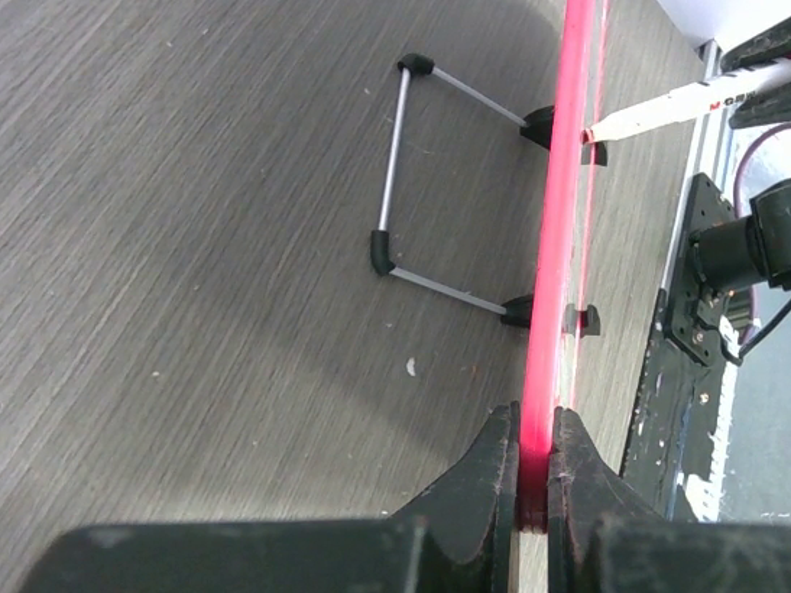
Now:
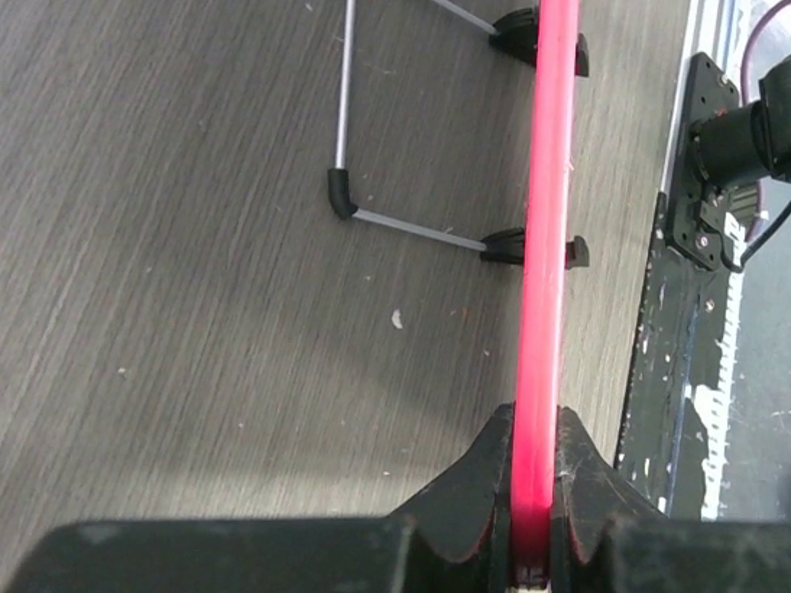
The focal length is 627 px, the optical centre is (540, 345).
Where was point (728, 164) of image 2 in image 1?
[724, 268]
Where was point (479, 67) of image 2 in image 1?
[507, 157]
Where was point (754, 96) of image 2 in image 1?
[746, 212]
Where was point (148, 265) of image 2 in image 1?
[196, 283]
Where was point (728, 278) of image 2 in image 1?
[721, 375]
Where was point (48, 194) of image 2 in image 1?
[123, 210]
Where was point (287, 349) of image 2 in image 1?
[307, 378]
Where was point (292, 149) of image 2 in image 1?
[337, 204]
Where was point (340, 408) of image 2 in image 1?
[349, 442]
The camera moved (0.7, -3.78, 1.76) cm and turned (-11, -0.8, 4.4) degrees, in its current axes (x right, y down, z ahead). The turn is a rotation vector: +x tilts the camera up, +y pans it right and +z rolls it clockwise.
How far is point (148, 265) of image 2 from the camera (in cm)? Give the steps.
Match in image 1: (196, 283)
Lens distortion: small
With the camera's turn undone = (196, 283) rotated by (11, 0.8, -4.4) degrees = (187, 186)
Parallax in y = 186 − 265 = -79 px
Pixels from centre = 186 − 345 = -159 px
Depth = (focal length × move down − pixels from centre × move ahead) ÷ parallax = (627 × (-3.78) − (-159) × 1.76) ÷ (-79) = (-2370.06 − (-279.84)) ÷ (-79) = -2090.22 ÷ (-79) = 26.5 cm
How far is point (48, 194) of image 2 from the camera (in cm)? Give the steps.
Match in image 1: (123, 210)
Lens distortion: small
With the camera's turn undone = (123, 210) rotated by (11, 0.8, -4.4) degrees = (98, 114)
Parallax in y = 114 − 194 = -80 px
Pixels from centre = 114 − 345 = -231 px
Depth = (focal length × move down − pixels from centre × move ahead) ÷ parallax = (627 × (-3.78) − (-231) × 1.76) ÷ (-80) = (-2370.06 − (-406.56)) ÷ (-80) = -1963.5 ÷ (-80) = 24.5 cm
